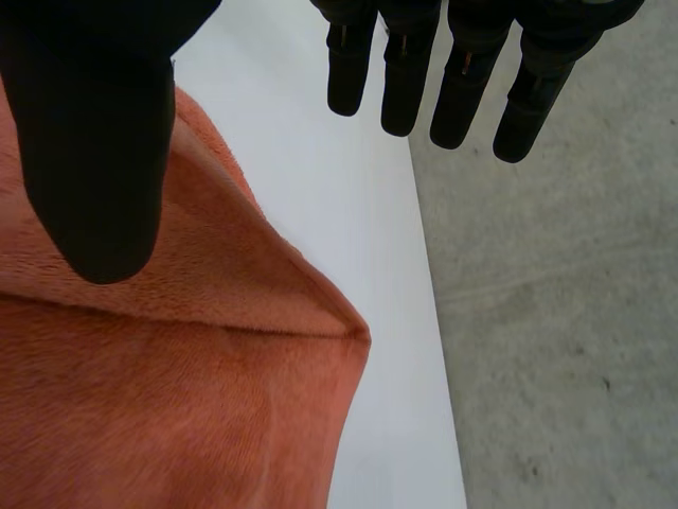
Input: Find which of the spot at (x=614, y=151) and the spot at (x=285, y=378) lies farther from the camera. Answer in a sentence.
Output: Comparing how far the spot at (x=614, y=151) and the spot at (x=285, y=378) are from the camera, the farther is the spot at (x=614, y=151).
Input: At what distance from the camera does the spot at (x=345, y=345) appear? Measure in cm. Answer in a sentence.
Output: Relative to the camera, the spot at (x=345, y=345) sits at a depth of 32.1cm.
Input: How far away does the spot at (x=547, y=140) sit from the point where this was shot? Measure in cm. Answer in a sentence.
Output: As far as I can tell, the spot at (x=547, y=140) is 55.9cm from the camera.
Input: Determine whether the spot at (x=436, y=436) is positioned farther from the camera than the spot at (x=611, y=34). (yes/no)
Output: no
Input: How far into the scene is the spot at (x=532, y=317), counting from the camera? Measure in cm. Answer in a sentence.
Output: The spot at (x=532, y=317) is at a depth of 49.0cm.
